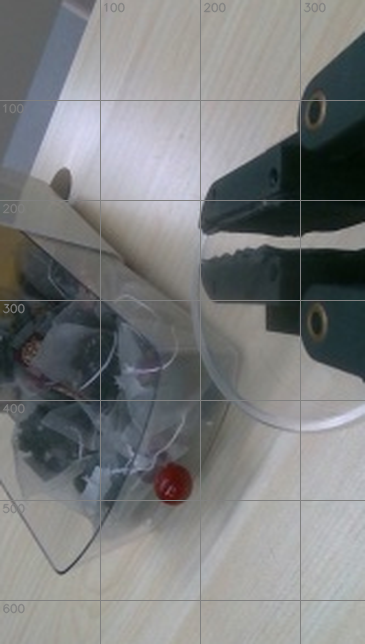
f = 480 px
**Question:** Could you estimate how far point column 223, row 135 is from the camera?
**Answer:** 27.5 cm.

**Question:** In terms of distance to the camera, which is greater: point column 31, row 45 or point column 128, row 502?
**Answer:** Point column 31, row 45 lies farther out.

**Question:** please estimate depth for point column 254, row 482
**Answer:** Maybe 22.7 cm.

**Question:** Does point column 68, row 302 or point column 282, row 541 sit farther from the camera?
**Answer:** The farther one is point column 68, row 302.

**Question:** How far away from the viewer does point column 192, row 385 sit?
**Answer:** 21.6 cm, roughly.

